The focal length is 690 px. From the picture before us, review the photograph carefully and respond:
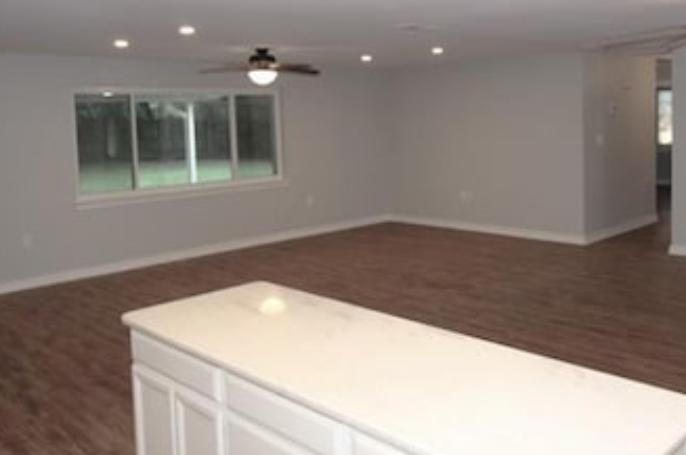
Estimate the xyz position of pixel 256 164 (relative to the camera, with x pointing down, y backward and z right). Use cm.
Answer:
(-83, -910, -106)

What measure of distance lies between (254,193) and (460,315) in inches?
159

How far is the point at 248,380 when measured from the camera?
246cm

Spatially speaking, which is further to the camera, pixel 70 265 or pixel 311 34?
pixel 70 265

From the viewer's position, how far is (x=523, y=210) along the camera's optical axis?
850 cm

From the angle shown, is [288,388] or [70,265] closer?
[288,388]

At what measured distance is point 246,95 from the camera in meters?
8.83

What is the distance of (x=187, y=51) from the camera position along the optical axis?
7.09 m

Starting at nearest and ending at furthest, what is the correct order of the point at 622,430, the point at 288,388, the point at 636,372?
the point at 622,430 < the point at 288,388 < the point at 636,372

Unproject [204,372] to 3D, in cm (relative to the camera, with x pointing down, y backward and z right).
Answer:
(52, -271, -49)

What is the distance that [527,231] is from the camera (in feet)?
27.8

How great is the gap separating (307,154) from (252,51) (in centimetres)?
239

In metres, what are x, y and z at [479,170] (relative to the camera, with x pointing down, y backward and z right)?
(-0.75, -8.95, 1.81)

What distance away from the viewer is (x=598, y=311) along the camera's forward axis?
5438 millimetres

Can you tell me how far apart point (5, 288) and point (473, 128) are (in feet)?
17.9

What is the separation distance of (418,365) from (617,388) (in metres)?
0.65

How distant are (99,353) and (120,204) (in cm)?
289

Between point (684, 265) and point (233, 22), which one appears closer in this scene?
point (233, 22)

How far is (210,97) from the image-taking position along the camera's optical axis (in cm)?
860

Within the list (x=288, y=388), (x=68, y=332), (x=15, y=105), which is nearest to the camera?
(x=288, y=388)

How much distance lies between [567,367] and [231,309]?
154cm

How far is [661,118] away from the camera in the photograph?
1183 centimetres

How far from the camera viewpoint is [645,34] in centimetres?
579
